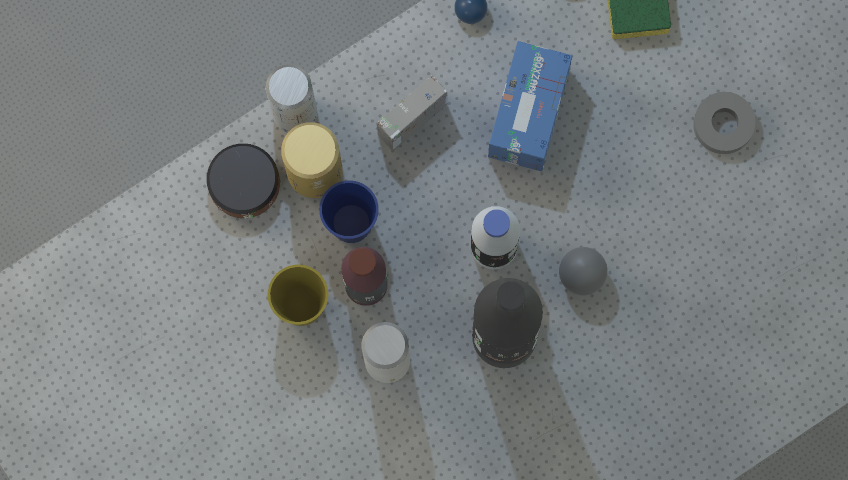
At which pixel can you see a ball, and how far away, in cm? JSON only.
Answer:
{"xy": [583, 271], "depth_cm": 302.3}

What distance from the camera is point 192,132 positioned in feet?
13.220

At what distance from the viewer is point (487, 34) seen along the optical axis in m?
3.133

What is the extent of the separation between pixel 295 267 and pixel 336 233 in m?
0.061

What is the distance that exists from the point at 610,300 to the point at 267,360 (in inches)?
16.09

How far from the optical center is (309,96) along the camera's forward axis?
2.987 metres

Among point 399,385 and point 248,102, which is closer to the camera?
point 399,385

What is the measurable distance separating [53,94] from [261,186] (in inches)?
41.76

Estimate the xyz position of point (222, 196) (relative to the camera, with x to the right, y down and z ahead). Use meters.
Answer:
(-0.236, -0.051, 3.064)

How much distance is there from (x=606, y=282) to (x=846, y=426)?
0.987m

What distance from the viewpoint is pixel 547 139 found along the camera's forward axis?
9.956 feet

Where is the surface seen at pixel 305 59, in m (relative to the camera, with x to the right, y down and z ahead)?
(-0.184, -0.280, 4.049)

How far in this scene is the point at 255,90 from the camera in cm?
404.1

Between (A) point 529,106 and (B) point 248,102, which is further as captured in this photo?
(B) point 248,102

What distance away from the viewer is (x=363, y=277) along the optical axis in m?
2.942

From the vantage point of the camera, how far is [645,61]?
123.05 inches

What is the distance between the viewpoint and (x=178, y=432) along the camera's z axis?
3.049 metres
